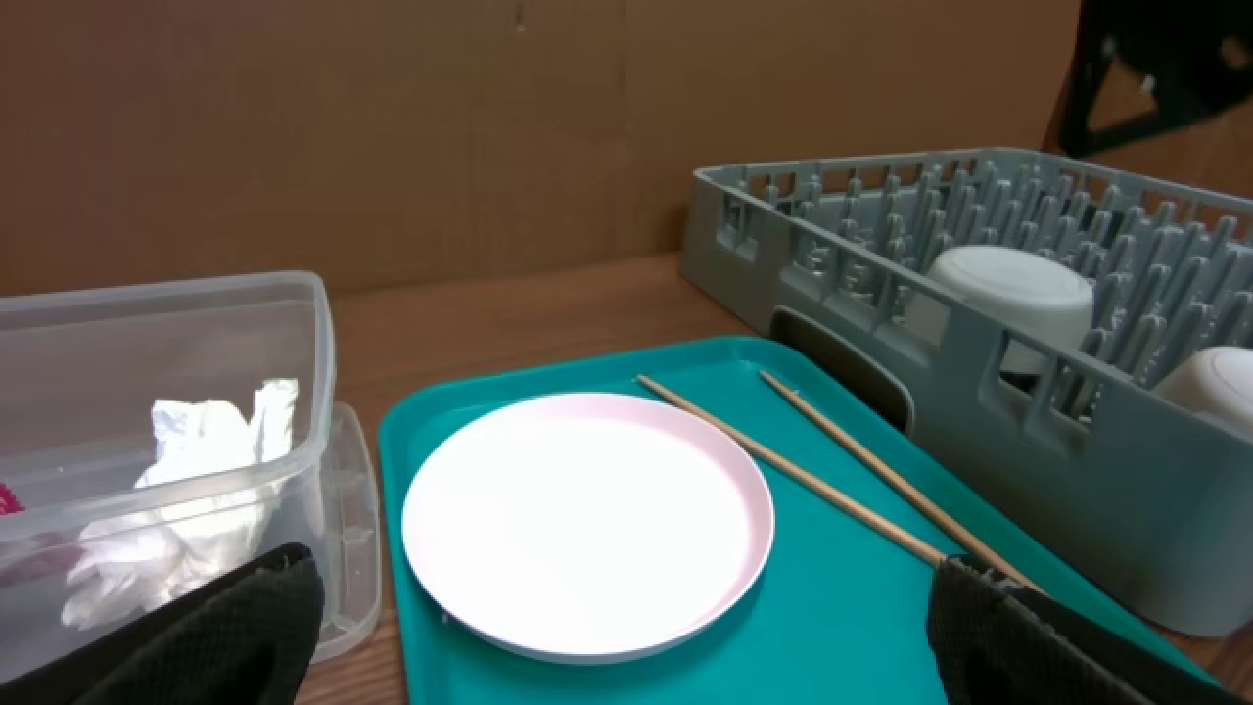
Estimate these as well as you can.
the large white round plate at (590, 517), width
Somewhere near 181 millimeters.
